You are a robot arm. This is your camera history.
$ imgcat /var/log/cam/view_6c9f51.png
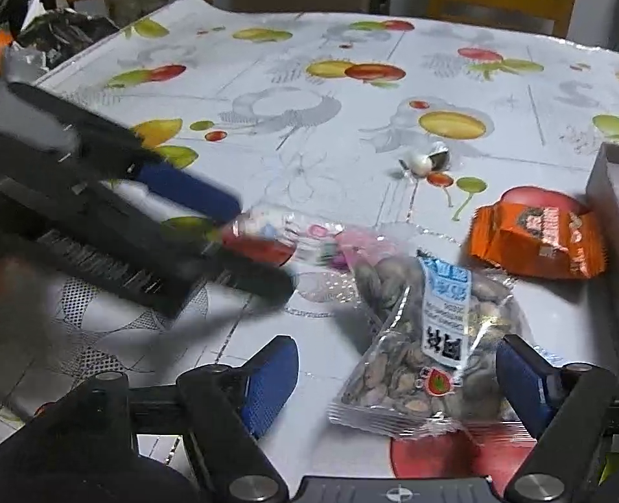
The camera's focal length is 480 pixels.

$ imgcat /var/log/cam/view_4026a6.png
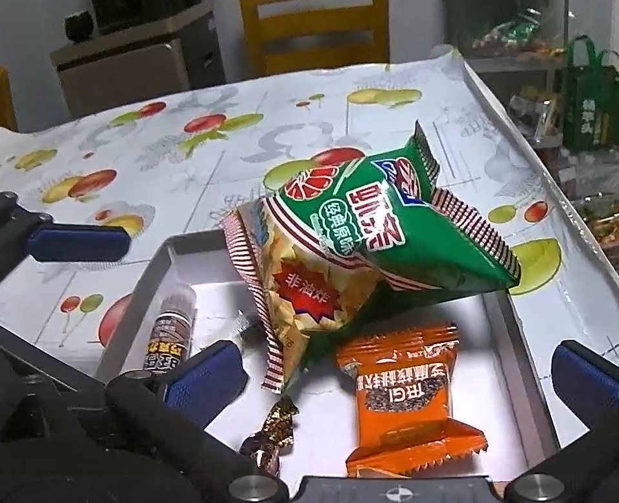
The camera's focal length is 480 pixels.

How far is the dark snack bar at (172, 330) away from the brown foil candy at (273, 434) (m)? About 0.09 meters
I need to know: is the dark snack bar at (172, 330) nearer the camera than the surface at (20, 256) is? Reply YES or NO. NO
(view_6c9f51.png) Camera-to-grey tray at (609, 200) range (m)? About 0.22 meters
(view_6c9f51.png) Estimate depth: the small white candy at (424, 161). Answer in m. About 0.30 meters
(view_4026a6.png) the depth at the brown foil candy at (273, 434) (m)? About 0.19 meters
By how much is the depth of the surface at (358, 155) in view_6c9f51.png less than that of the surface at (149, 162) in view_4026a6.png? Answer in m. 0.18 meters
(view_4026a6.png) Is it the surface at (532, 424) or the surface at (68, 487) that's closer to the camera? The surface at (68, 487)
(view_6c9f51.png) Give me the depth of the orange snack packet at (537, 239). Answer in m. About 0.21 meters
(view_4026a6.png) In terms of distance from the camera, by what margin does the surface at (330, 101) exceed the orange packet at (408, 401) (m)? About 0.37 meters
